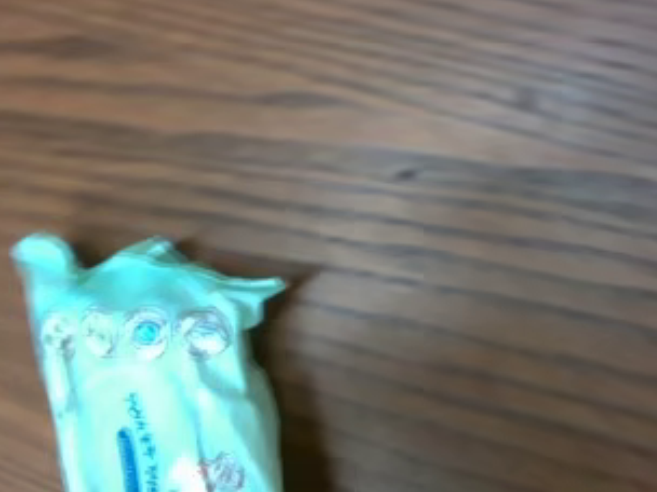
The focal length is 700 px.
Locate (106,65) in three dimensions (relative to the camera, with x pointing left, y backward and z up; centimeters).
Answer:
(6.7, -21.2, 5.5)

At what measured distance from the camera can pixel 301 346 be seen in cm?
20.0

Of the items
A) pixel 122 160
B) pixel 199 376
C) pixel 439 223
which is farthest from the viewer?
pixel 122 160

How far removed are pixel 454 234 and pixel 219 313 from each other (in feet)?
0.217

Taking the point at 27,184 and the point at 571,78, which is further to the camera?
the point at 27,184

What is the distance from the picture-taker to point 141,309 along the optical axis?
0.575 feet

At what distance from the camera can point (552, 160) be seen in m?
0.185

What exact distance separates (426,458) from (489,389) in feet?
0.086

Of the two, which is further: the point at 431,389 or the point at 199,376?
the point at 431,389

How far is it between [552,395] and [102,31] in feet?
0.546

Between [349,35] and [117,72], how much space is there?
71 millimetres

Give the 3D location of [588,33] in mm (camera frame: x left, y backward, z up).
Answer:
(-64, -183, 53)

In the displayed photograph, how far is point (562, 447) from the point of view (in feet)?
0.609

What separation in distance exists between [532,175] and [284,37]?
0.254 ft

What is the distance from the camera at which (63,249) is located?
0.652 ft

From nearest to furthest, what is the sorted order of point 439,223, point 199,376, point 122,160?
point 199,376 → point 439,223 → point 122,160

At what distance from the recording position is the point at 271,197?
0.201 m

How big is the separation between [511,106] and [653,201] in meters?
0.042

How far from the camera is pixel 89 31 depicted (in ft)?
0.698

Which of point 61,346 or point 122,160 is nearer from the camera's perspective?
point 61,346

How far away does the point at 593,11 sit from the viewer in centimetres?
18.2

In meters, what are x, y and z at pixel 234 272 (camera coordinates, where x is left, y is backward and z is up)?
(0.028, -0.204, -0.008)

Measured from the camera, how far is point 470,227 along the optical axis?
19.0 cm
